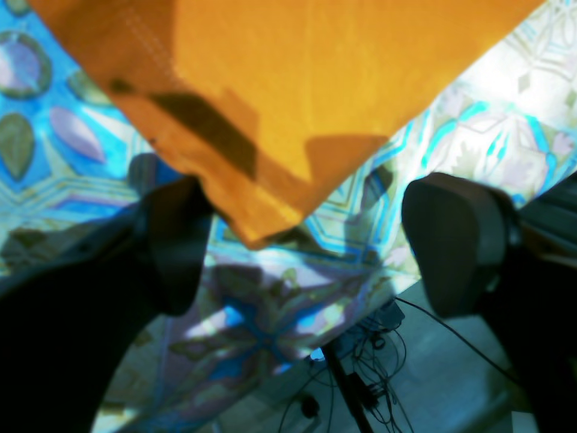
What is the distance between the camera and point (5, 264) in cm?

11

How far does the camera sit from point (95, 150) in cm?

10

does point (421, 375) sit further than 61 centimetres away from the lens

Yes

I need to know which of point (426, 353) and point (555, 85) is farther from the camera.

point (426, 353)

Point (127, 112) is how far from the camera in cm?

10

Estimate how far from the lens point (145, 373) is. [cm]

14

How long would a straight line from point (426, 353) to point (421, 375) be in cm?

10

